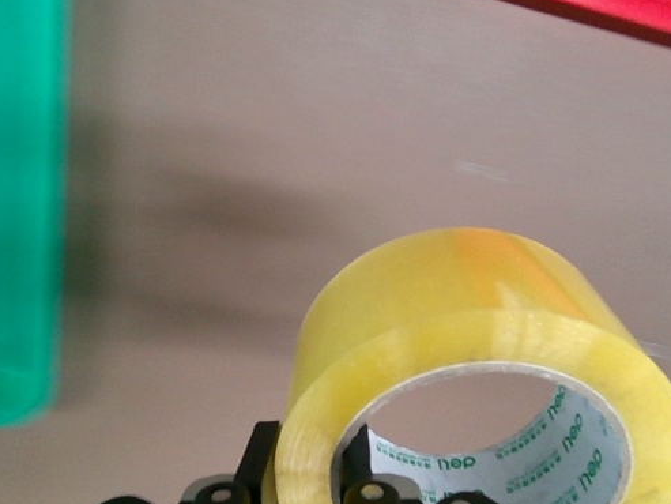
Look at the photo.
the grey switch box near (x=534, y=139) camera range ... Can't see any grey switch box.
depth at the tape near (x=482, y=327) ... 0.119 metres.
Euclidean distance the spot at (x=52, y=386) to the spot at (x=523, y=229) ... 0.376 metres.
